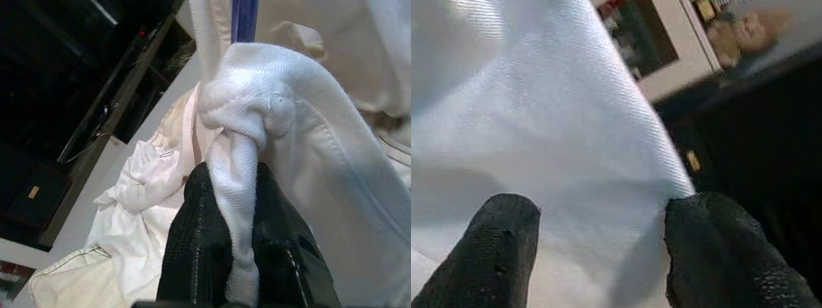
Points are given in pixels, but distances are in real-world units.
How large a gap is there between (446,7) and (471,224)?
0.178 feet

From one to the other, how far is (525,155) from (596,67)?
2.8 centimetres

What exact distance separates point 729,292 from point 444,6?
0.087m

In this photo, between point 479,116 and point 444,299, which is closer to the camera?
point 444,299

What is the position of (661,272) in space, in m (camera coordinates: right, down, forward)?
(0.010, 0.027, 0.104)

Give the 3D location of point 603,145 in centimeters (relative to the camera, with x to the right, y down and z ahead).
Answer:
(-0.3, -0.2, 10.4)

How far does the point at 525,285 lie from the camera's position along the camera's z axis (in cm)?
7.8

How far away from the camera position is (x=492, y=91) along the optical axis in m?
0.113

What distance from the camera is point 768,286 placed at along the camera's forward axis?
2.66 inches

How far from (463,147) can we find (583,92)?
0.036 m

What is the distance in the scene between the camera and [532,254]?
0.088 meters

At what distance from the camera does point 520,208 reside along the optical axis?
0.089 meters

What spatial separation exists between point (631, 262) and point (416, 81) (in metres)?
0.072

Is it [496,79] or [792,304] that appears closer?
[792,304]

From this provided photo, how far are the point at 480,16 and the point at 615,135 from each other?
0.139ft

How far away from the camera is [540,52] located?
0.354 ft

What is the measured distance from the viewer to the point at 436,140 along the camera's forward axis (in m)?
0.117

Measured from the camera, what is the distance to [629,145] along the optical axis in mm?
102

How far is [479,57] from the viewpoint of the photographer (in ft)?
0.366

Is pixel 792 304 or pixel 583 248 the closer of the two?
pixel 792 304

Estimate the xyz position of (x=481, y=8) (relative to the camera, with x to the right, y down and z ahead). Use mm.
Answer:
(-31, -34, 106)
